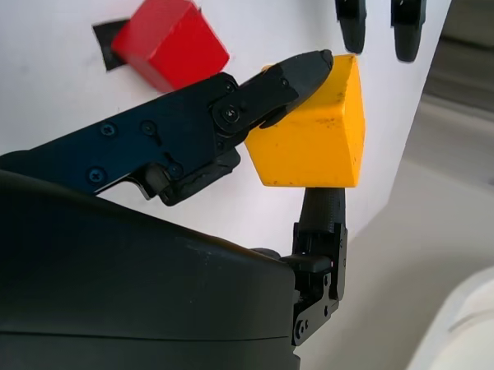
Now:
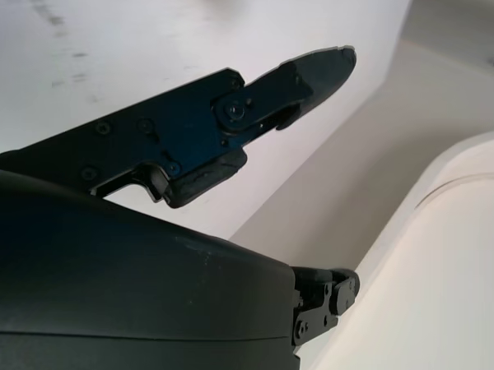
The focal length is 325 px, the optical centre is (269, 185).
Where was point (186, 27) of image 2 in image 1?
hidden
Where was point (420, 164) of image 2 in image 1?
[434, 295]
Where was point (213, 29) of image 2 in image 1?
hidden
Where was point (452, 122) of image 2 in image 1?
[464, 247]
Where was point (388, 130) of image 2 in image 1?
[394, 253]
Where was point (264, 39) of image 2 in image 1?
[249, 168]
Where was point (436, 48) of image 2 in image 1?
[437, 168]
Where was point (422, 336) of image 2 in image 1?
out of view
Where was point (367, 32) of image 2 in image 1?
[368, 157]
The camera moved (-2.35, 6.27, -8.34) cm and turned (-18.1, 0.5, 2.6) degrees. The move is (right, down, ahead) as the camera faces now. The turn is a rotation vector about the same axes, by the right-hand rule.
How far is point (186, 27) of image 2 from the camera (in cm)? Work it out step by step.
Same point in image 1: hidden, so can't triangulate
Depth by eye ≈ 33.1 cm
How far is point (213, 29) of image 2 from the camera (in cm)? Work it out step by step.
Same point in image 1: hidden, so can't triangulate
Depth by eye ≈ 35.8 cm
